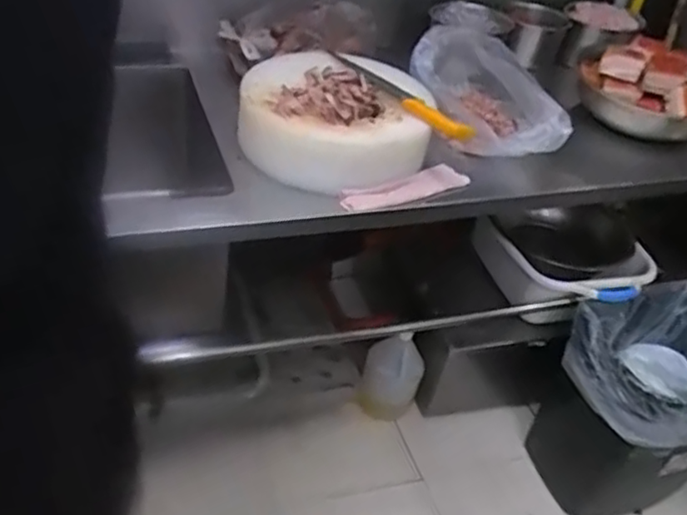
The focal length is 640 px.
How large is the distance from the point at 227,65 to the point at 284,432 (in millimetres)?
853

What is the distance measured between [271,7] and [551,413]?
1.126 metres

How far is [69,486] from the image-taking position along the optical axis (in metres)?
0.725

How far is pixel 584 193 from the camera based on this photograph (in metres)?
1.218

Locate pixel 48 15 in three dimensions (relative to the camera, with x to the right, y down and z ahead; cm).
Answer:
(-12.2, -10.0, 24.9)

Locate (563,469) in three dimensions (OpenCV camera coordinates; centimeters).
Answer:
(48.5, 47.5, 153.8)

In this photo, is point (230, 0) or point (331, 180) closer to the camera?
point (331, 180)

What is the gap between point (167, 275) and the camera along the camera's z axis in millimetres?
1055

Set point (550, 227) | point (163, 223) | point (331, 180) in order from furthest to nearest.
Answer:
point (550, 227) → point (331, 180) → point (163, 223)

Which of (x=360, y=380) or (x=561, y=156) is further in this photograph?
(x=360, y=380)

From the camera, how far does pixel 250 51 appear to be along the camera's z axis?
1.293 m

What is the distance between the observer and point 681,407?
1.301m

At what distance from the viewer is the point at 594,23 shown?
5.250 feet

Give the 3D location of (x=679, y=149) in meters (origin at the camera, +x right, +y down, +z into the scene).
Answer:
(0.680, -0.224, 1.403)

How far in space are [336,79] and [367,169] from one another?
0.634 feet

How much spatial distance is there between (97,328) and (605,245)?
1.356 m

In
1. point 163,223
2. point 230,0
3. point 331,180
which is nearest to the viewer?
point 163,223

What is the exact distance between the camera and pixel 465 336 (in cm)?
149.5

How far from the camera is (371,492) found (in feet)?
5.110

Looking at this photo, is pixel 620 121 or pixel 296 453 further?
pixel 296 453

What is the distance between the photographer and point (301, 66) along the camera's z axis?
1.223 m

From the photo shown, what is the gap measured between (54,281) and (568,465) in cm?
131.2

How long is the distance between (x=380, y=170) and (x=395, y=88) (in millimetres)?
187
